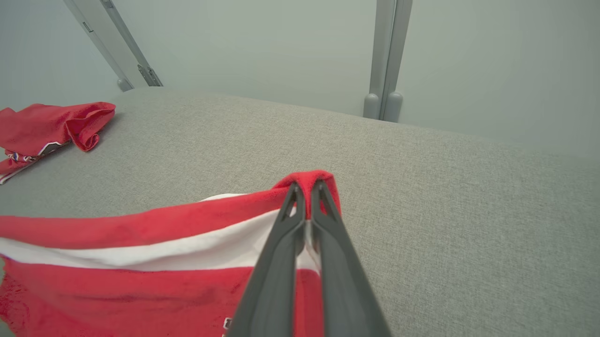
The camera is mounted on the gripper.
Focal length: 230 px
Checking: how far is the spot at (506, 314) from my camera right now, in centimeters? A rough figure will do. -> About 18 centimeters.
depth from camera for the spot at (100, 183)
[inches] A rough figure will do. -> 13 inches.
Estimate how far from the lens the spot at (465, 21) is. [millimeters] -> Depth: 428 millimeters.
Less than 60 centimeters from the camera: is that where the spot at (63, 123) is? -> yes
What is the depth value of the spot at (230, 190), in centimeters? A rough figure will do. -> 29 centimeters or so.
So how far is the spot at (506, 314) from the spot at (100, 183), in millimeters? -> That's roughly 494 millimeters.
